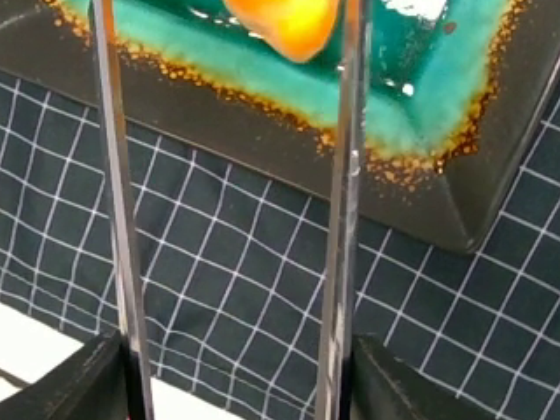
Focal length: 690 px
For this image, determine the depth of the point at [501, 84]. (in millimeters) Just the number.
235
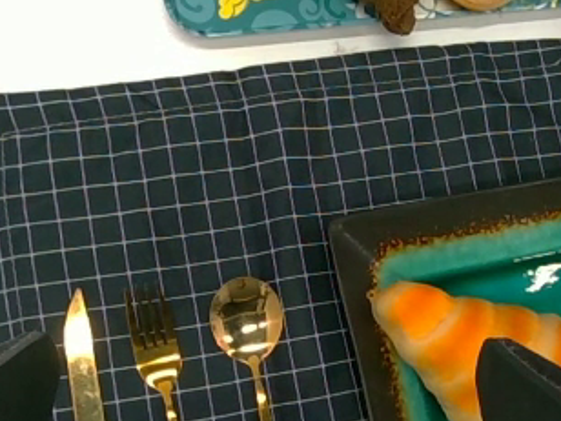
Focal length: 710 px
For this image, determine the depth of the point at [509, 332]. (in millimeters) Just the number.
362
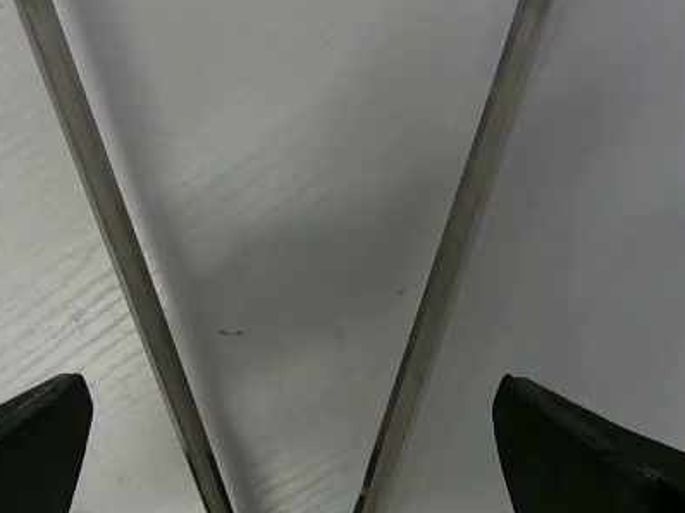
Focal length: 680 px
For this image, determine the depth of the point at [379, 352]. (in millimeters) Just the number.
183
